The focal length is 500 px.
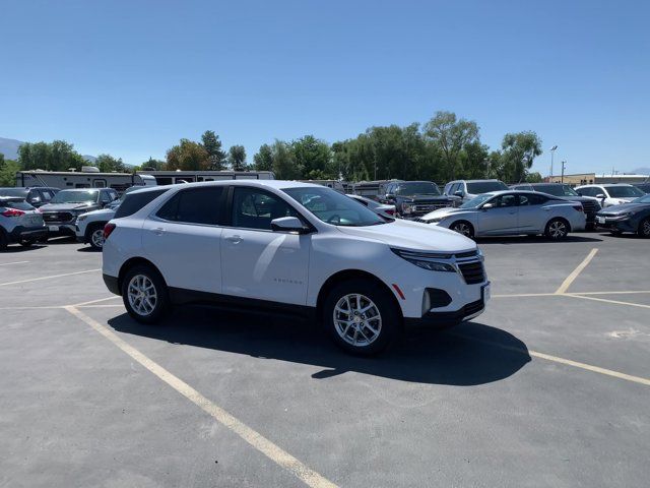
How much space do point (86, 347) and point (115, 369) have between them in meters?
0.93

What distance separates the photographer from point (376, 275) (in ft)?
15.4

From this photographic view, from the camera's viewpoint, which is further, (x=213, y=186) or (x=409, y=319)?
(x=213, y=186)

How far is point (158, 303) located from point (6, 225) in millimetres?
11643

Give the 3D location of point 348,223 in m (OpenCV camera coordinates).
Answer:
(0.25, -0.22, 5.32)

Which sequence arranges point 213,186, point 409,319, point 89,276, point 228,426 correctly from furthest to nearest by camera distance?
point 89,276
point 213,186
point 409,319
point 228,426

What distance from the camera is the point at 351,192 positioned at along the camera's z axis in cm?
4103

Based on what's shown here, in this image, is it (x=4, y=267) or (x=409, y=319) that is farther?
(x=4, y=267)

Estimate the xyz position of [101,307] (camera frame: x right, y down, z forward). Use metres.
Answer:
(-3.29, 0.93, 7.36)

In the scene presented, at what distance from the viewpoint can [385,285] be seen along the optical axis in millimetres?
4727

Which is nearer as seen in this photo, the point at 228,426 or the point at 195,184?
the point at 228,426

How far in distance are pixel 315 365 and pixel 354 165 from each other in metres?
76.1

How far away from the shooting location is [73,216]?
16703 millimetres

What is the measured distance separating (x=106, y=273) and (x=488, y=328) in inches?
190

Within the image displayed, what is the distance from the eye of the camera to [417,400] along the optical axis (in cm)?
401

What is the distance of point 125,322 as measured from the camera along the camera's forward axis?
6.48 metres

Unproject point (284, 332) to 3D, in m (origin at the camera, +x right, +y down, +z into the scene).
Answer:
(-0.47, 1.05, 5.93)

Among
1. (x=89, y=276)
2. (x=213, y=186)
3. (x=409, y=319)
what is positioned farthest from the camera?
(x=89, y=276)

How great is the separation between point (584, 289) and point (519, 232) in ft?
23.3

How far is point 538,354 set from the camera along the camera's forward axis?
5.06 metres

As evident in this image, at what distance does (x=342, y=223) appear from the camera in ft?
17.3

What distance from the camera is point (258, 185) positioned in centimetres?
567

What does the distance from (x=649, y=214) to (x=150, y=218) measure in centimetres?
1543
